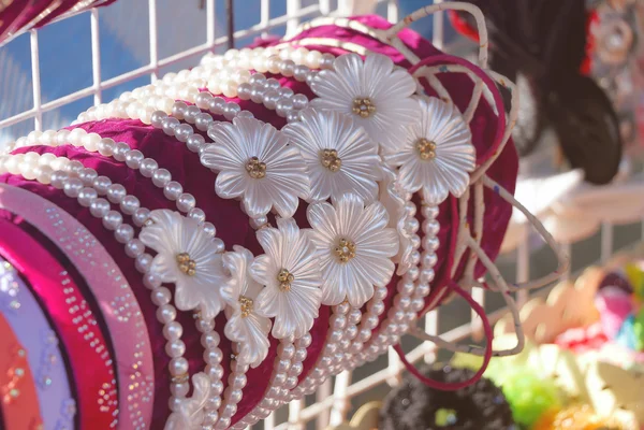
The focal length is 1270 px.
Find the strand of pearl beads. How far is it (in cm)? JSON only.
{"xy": [207, 228], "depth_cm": 42.8}
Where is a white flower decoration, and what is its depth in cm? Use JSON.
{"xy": [288, 278], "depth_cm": 44.2}
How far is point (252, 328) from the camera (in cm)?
43.6
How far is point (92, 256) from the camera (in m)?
0.40
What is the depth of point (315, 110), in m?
0.47
